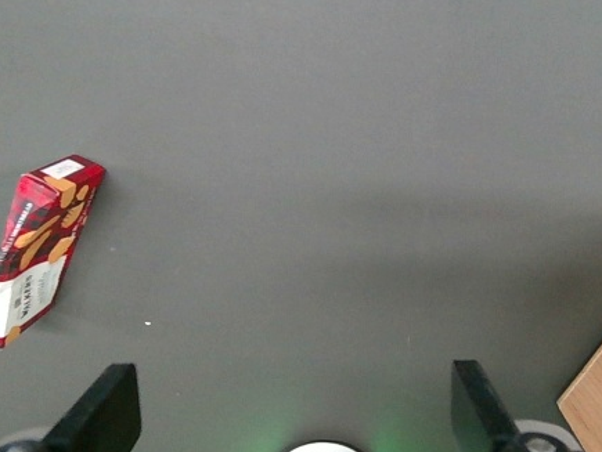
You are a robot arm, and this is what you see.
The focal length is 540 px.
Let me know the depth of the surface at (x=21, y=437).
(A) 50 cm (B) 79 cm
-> B
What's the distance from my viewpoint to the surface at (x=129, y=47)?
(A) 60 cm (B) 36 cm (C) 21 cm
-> A
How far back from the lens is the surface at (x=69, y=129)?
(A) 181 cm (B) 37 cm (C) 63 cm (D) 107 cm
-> C
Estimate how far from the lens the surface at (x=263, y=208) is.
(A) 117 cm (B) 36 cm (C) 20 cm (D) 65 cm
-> D
